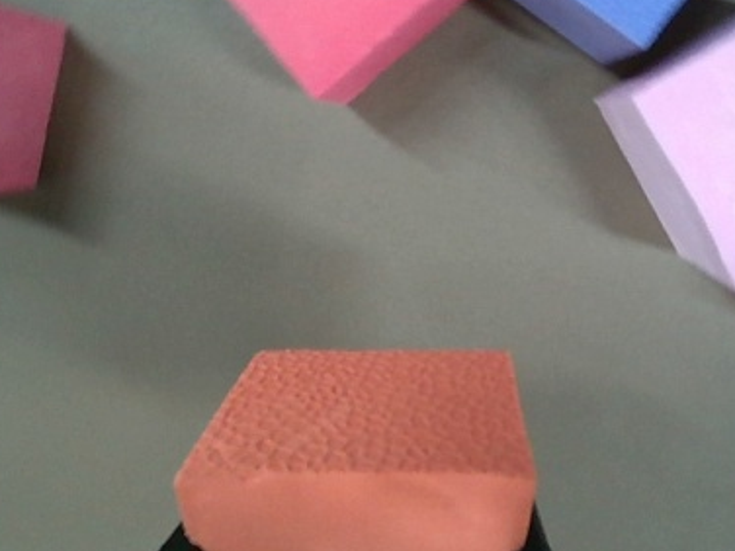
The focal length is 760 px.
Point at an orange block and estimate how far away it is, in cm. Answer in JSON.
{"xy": [354, 487], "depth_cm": 12.8}
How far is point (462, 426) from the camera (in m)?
0.143
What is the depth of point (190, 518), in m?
0.130
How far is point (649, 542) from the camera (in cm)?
28.6
